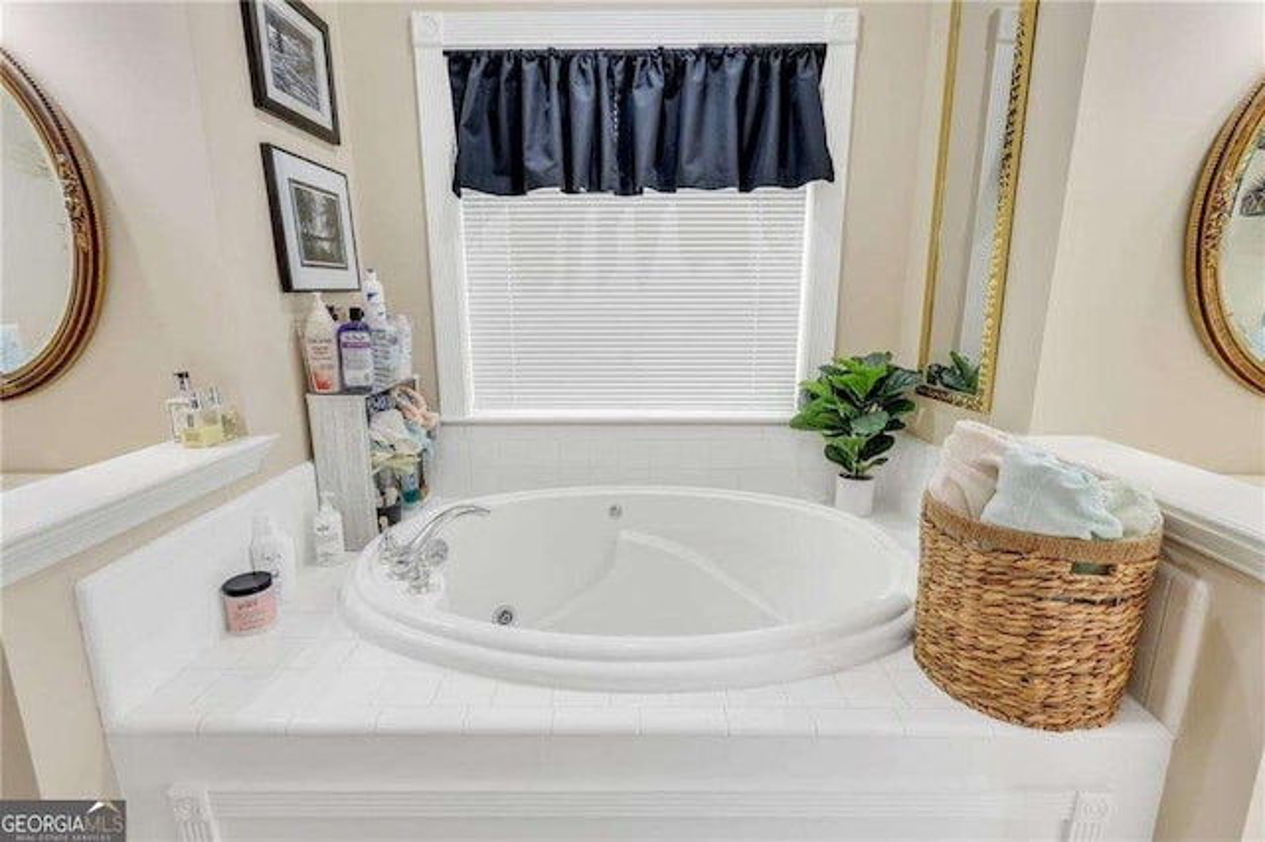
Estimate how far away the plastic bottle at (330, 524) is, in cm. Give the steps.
Opposite edges: (324, 492), (329, 565)
Physical span ~ 19.8 cm
Span in pixels = sqrt((329 - 324)**2 + (565 - 492)**2) = 73 px
Focal length ~ 550 px
Distance from the camera = focal length * physical span / span in pixels = 550 * 19.8 / 73 = 149.2 cm
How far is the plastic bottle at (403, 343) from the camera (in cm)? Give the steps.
Opposite edges: (401, 314), (402, 381)
Physical span ~ 20.4 cm
Span in pixels = sqrt((402 - 401)**2 + (381 - 314)**2) = 67 px
Distance from the camera = focal length * physical span / span in pixels = 550 * 20.4 / 67 = 167.5 cm
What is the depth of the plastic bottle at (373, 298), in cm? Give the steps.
Opposite edges: (369, 268), (378, 328)
Physical span ~ 17.8 cm
Span in pixels = sqrt((378 - 369)**2 + (328 - 268)**2) = 61 px
Distance from the camera = focal length * physical span / span in pixels = 550 * 17.8 / 61 = 160.5 cm
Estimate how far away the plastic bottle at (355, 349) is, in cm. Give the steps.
Opposite edges: (353, 306), (358, 390)
Physical span ~ 22.5 cm
Span in pixels = sqrt((358 - 353)**2 + (390 - 306)**2) = 84 px
Distance from the camera = focal length * physical span / span in pixels = 550 * 22.5 / 84 = 147.3 cm
